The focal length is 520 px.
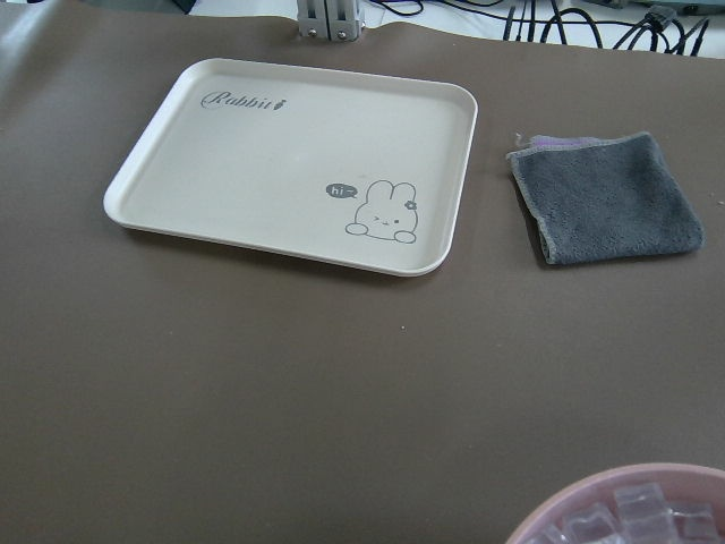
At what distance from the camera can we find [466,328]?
38.9cm

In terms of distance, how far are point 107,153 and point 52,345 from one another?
202 millimetres

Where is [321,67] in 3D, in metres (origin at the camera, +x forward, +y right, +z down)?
(0.555, -0.045, -0.215)

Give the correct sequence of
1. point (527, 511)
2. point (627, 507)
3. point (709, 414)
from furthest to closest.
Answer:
point (709, 414), point (527, 511), point (627, 507)

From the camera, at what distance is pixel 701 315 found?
0.382 metres

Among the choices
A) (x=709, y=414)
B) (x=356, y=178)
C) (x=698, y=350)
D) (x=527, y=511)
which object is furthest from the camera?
(x=356, y=178)

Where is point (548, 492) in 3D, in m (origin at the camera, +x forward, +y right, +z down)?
(0.328, 0.116, 0.139)

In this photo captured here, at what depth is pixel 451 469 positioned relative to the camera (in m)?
0.338

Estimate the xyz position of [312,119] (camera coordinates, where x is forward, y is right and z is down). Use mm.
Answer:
(513, -51, -148)

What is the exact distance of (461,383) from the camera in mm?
367

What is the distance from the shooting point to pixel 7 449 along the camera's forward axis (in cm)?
36.3

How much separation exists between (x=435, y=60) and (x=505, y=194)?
18.9cm

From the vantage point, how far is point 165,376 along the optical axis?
1.261 feet

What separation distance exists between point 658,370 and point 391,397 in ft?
0.612

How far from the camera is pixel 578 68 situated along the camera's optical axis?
1.736 feet

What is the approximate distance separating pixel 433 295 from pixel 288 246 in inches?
4.99

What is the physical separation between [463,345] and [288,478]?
15.2cm

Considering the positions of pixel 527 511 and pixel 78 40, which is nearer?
pixel 527 511

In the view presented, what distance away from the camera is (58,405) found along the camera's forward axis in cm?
37.8

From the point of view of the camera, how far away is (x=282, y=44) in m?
0.581

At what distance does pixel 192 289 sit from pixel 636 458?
1.120 feet

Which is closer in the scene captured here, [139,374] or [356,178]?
[139,374]

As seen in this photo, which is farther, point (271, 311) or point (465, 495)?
point (271, 311)
